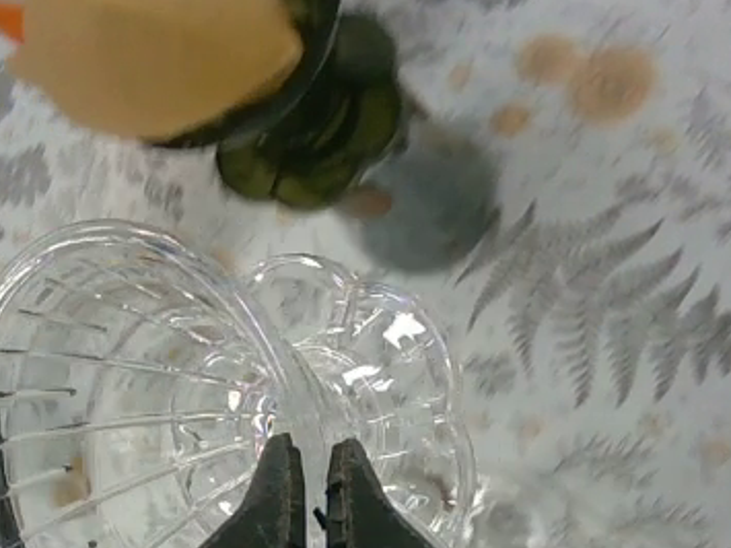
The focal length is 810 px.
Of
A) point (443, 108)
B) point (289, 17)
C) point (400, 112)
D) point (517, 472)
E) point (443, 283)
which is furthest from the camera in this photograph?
point (443, 108)

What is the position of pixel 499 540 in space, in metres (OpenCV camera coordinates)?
(0.068, 0.136, 0.403)

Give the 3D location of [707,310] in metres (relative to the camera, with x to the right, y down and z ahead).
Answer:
(0.164, 0.018, 0.395)

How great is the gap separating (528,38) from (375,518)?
0.42m

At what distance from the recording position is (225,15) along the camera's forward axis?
0.810 feet

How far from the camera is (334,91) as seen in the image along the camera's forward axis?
35.4 cm

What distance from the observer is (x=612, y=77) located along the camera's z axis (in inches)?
17.76

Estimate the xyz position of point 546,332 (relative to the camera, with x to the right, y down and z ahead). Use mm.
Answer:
(94, 31, 425)

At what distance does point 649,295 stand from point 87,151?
41.9 cm

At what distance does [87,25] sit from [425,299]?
0.801 ft

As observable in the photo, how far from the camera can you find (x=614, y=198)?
431 millimetres

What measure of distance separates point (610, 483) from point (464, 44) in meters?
0.27

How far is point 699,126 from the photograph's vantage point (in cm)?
42.3

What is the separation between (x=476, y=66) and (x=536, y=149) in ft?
0.22

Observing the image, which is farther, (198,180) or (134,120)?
(198,180)

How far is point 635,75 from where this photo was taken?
446mm

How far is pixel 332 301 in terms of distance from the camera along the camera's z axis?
18.97 inches

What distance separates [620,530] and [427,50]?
0.980 feet

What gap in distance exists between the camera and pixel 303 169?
35.1cm

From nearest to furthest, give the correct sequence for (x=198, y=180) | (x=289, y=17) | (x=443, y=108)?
1. (x=289, y=17)
2. (x=443, y=108)
3. (x=198, y=180)

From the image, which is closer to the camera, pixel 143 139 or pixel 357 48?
pixel 143 139

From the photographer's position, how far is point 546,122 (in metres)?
0.46

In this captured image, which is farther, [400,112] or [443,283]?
[443,283]
